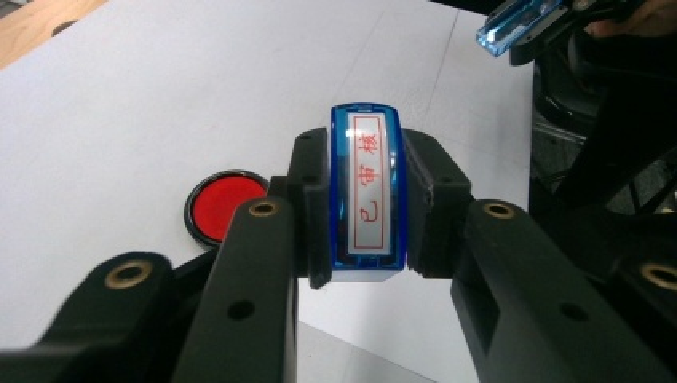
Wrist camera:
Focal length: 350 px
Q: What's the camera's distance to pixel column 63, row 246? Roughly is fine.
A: around 24 centimeters
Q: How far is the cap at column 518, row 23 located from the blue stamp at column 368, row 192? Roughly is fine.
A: around 21 centimeters
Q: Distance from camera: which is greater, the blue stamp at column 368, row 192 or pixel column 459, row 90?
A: pixel column 459, row 90
